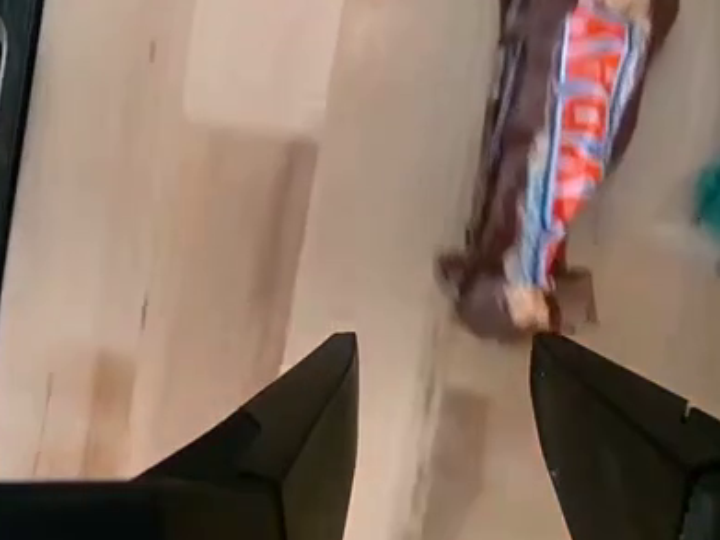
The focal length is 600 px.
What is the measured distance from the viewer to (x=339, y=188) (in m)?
0.156

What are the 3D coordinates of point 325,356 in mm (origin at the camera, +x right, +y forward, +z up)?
(-5, 94, -13)

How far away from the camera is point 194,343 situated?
0.553ft

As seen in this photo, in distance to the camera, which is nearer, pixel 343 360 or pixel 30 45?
pixel 343 360

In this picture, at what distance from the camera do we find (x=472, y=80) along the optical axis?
0.478 ft

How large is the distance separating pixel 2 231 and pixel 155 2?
8.2 centimetres

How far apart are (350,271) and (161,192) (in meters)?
0.060

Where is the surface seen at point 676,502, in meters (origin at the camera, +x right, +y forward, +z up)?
(0.032, 0.059, -0.024)

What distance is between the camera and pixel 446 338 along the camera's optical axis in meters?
0.149

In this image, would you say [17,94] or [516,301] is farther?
[17,94]

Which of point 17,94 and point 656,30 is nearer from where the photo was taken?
point 656,30

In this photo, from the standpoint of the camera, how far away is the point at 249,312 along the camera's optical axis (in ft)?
0.537

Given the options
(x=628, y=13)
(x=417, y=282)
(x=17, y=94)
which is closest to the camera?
(x=628, y=13)

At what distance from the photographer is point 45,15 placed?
0.181 m

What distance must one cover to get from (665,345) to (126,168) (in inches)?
5.92

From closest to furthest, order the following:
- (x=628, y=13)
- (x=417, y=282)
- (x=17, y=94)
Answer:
(x=628, y=13), (x=417, y=282), (x=17, y=94)

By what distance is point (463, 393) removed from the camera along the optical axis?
5.83 inches

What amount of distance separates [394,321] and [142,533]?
118mm

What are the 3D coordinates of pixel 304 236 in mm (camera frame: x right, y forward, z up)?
(-14, 159, 9)

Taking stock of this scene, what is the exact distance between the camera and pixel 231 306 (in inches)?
6.50

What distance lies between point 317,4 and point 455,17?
3.7 cm

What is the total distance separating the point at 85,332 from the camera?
0.586 feet

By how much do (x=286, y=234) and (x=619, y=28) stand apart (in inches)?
3.70
